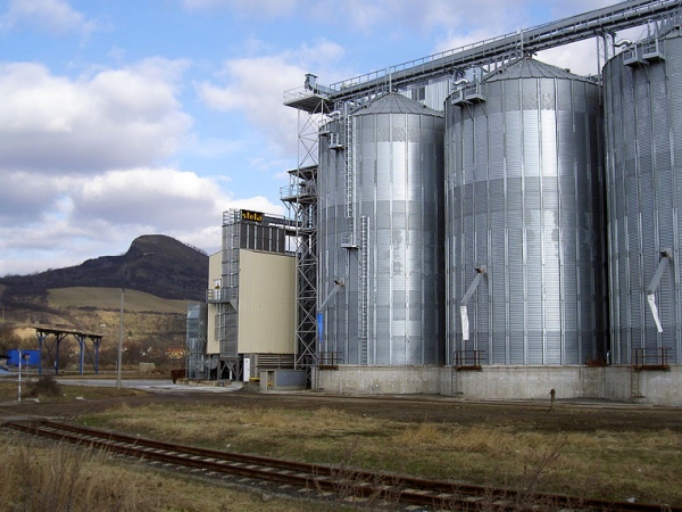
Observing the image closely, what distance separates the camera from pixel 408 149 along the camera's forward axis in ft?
220

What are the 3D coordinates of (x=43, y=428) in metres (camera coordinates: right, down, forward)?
(-12.00, 6.95, 31.73)

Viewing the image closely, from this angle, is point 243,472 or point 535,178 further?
point 535,178

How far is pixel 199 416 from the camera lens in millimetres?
35812

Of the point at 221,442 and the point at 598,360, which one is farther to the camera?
the point at 598,360

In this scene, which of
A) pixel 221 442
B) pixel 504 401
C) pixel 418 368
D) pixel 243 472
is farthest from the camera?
pixel 418 368

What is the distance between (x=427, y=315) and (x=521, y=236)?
13.1m

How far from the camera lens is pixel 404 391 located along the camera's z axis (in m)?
63.4

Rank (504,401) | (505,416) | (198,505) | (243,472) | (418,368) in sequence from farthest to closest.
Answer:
1. (418,368)
2. (504,401)
3. (505,416)
4. (243,472)
5. (198,505)

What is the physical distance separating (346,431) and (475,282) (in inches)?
1144

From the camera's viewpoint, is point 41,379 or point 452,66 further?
point 452,66

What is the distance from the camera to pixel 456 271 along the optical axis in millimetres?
59125

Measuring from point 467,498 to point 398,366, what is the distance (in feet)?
159

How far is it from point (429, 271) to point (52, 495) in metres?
54.5

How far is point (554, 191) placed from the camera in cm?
5525

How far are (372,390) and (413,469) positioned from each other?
44.2 metres

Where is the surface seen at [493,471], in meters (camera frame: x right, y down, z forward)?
(3.74, 5.27, 19.23)

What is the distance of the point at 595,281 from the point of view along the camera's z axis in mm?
55188

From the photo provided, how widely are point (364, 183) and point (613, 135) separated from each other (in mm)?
22176

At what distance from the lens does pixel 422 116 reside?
67.8m

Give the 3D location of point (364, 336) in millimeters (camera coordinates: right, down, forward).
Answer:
(1937, 6663, 65375)

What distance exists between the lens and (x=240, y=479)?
1917 centimetres

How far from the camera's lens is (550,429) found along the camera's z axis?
29422mm
